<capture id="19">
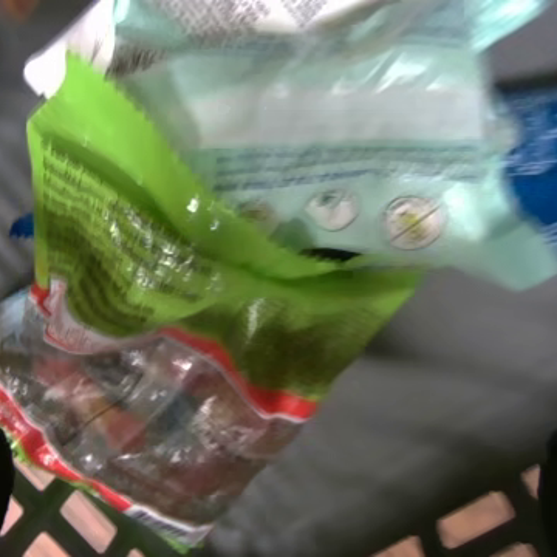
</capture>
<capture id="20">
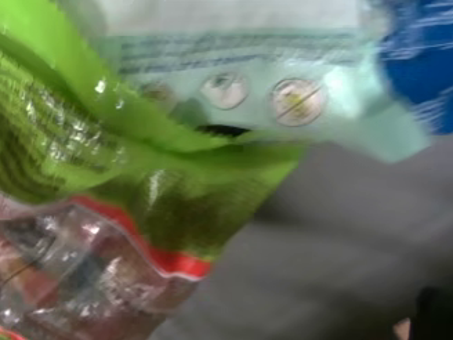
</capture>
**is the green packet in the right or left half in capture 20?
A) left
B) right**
A) left

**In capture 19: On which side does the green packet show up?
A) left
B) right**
A) left

